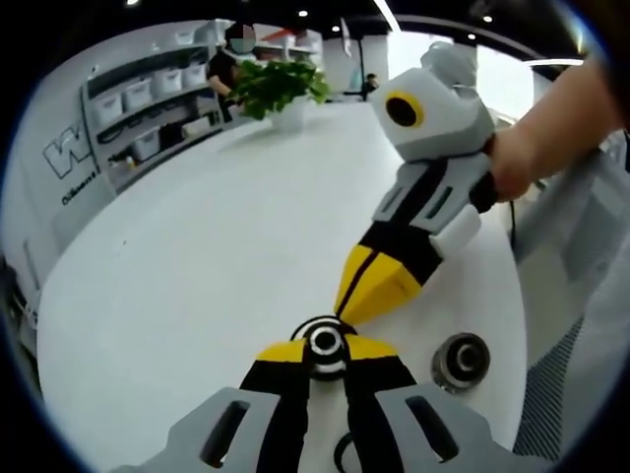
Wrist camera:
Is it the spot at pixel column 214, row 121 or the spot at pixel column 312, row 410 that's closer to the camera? the spot at pixel column 312, row 410
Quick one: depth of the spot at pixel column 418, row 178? 0.131 m
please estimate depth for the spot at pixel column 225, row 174 0.410 m
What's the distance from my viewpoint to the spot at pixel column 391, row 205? 0.139 m
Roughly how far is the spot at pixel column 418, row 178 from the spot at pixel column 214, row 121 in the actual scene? 2.763 m
